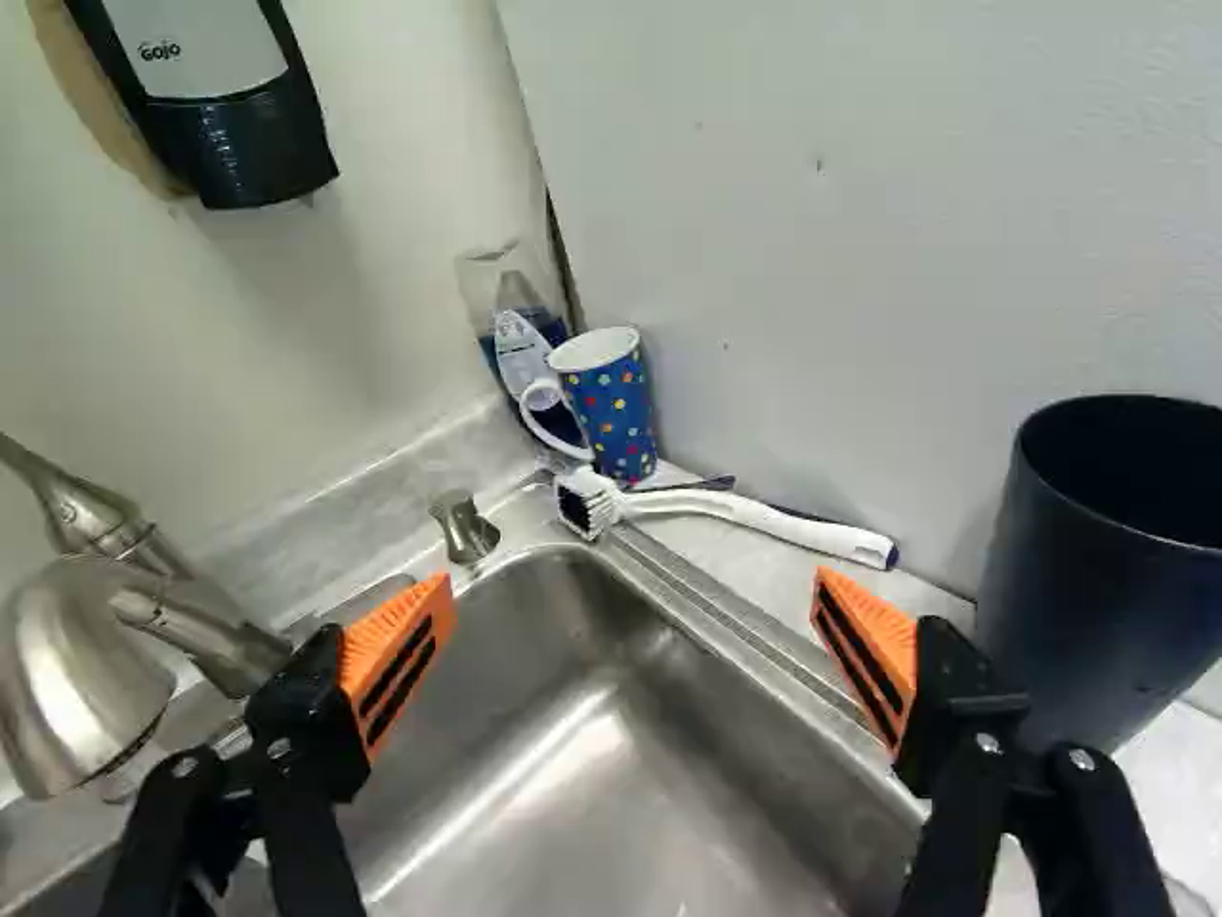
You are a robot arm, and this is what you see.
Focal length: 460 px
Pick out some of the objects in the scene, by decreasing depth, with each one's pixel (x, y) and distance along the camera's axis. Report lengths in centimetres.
1. stainless steel sink: [606, 728]; 47.7 cm
2. metal faucet: [468, 537]; 43.5 cm
3. dish soap bottle: [516, 329]; 43.5 cm
4. white dish brush: [589, 501]; 39.9 cm
5. blue polka dot mug: [602, 373]; 39.1 cm
6. black soap dispenser: [222, 92]; 25.4 cm

